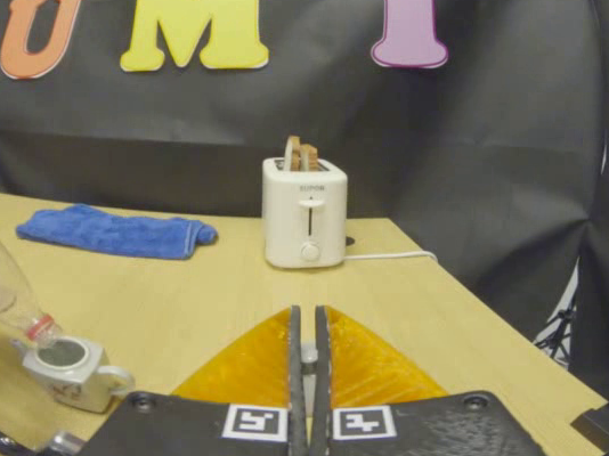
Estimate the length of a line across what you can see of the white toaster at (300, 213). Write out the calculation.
Physical size ≈ 12.1 cm
Edges: (262, 213), (344, 213)
Size in the image = 344 − 262 = 82 px
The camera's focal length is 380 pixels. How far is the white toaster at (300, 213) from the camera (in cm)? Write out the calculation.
Depth = focal length × physical size / size in the image = 380 × 12.1 / 82 = 56.1 cm
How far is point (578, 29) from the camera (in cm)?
53.6
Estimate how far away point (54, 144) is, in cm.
75.1
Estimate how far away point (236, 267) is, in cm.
55.2
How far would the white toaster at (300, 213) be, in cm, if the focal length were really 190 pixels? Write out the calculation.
Depth = focal length × physical size / size in the image = 190 × 12.1 / 82 = 28.0 cm
